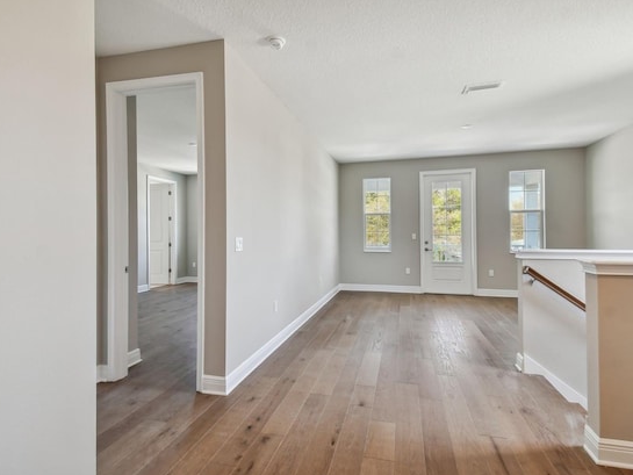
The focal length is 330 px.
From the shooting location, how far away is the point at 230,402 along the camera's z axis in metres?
2.32

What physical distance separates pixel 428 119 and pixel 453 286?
339cm

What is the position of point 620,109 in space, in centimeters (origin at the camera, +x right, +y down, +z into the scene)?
(358, -151, 388)

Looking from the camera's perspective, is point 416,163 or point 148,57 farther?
point 416,163

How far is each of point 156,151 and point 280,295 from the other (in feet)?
12.7

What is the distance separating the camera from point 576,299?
2.86m

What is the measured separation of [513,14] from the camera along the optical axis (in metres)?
2.13

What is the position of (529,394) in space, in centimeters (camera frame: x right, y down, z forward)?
(156, 115, 244)

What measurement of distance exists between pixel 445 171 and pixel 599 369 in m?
4.98

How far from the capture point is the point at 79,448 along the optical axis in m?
1.29

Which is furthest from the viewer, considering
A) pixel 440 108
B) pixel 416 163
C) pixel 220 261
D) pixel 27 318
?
pixel 416 163

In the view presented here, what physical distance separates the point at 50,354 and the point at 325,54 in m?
2.57

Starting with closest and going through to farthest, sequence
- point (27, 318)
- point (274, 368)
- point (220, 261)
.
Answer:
point (27, 318), point (220, 261), point (274, 368)

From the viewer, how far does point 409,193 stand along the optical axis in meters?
6.44

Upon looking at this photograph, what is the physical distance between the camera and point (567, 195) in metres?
5.75

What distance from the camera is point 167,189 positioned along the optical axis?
7742 mm

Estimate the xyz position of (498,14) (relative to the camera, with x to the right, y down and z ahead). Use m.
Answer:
(1.18, -1.45, 2.13)

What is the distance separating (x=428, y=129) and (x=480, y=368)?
315 centimetres

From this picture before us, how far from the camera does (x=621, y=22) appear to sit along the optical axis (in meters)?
2.22

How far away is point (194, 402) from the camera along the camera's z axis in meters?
2.33

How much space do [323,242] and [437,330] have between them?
2244mm

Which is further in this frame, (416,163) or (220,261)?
(416,163)

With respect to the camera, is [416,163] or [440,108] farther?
[416,163]
